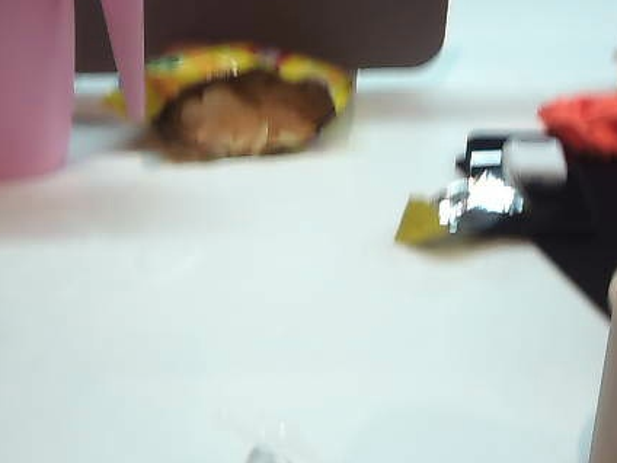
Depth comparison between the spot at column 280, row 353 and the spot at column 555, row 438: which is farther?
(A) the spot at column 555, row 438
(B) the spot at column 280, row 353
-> (B) the spot at column 280, row 353
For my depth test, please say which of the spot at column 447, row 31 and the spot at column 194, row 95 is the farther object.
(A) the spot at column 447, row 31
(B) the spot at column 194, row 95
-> (A) the spot at column 447, row 31
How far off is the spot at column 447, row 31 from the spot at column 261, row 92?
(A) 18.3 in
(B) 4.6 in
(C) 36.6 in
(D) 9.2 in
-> (A) 18.3 in
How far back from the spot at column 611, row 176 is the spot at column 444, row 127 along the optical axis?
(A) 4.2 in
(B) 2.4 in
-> (A) 4.2 in
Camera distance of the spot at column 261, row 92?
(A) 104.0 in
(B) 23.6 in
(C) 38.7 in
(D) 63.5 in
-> (B) 23.6 in
